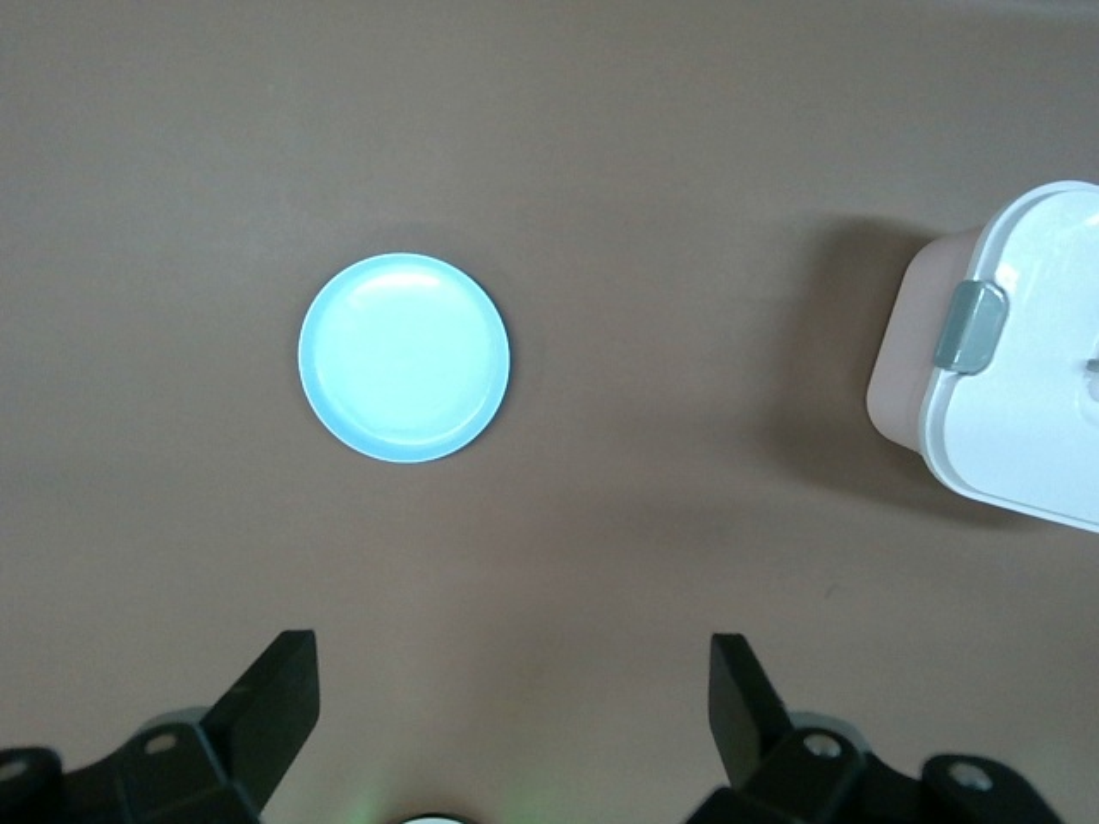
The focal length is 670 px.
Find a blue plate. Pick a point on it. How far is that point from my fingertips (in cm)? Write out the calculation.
Where the fingertips would meet: at (513, 670), depth ≈ 16.4 cm
Blue plate: at (402, 347), depth ≈ 60.2 cm
Forward = object depth - fingertip depth = 60.2 - 16.4 = 43.8 cm
Right of the fingertips ≈ -12.7 cm
Down from the fingertips ≈ -12.7 cm
Distance = √(forward² + right² + down²) = √(43.8² + (-12.7)² + (-12.7)²) = 47.3 cm
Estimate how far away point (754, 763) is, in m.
0.116
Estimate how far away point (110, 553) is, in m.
0.622
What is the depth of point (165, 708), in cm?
64.9
